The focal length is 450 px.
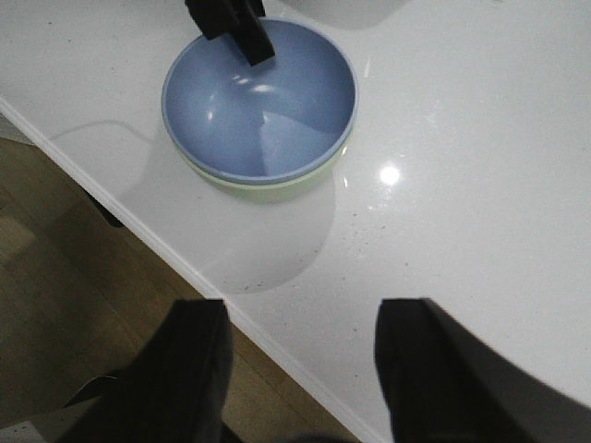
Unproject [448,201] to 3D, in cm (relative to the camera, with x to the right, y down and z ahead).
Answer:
(11.9, -0.7, 34.8)

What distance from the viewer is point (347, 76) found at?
1.042ft

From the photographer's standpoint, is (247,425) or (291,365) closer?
(291,365)

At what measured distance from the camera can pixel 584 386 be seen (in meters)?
0.284

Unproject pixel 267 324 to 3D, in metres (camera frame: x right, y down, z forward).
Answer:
(-0.017, 0.077, 0.309)

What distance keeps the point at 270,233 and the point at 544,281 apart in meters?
0.194

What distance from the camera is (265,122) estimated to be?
36.5cm

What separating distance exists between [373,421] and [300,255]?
0.117m

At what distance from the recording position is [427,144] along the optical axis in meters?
0.373

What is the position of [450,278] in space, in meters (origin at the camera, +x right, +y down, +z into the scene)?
(0.110, 0.047, 0.319)

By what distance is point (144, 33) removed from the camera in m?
0.445

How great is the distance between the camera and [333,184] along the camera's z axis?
0.358 metres

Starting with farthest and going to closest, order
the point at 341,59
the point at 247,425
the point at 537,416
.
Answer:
1. the point at 247,425
2. the point at 341,59
3. the point at 537,416

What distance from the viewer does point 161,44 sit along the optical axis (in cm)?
43.8

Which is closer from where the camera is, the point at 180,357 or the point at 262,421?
the point at 180,357

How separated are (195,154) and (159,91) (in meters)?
0.125

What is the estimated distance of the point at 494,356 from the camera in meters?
0.081

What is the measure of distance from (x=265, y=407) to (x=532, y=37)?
847mm

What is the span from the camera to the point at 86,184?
0.369m

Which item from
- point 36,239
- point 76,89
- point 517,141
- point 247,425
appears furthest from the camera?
point 36,239

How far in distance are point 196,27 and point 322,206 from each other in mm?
233

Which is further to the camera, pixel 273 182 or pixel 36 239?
pixel 36 239

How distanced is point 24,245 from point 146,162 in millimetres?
1008
